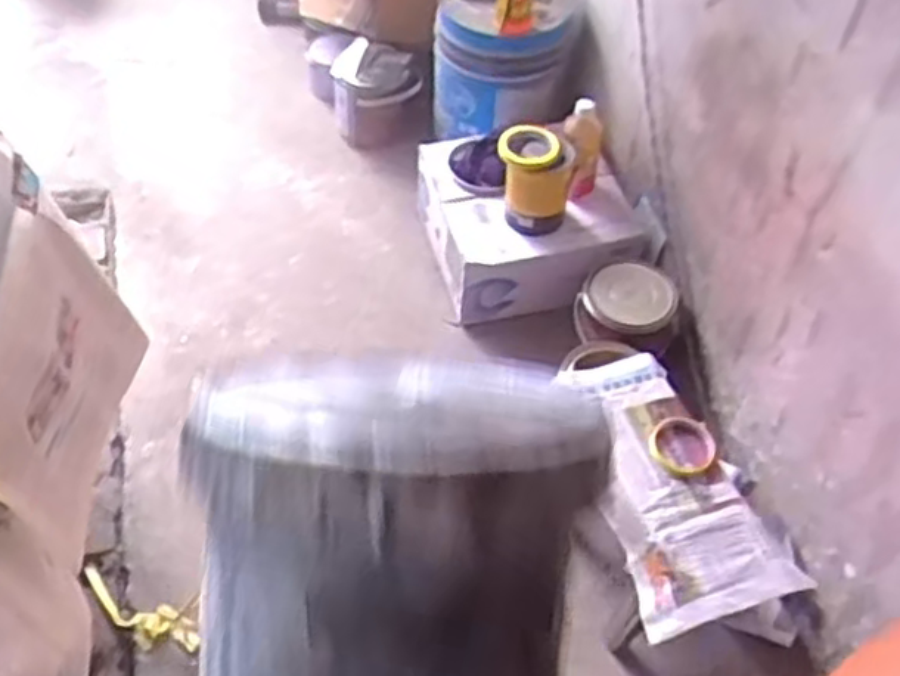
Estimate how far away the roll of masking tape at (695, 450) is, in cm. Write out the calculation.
Edges: (648, 447), (717, 447)
Actual size: about 9.4 cm
Apparent size = 717 - 648 = 69 px
Focal length: about 950 px
Distance = focal length * actual size / apparent size = 950 * 9.4 / 69 = 129.4 cm
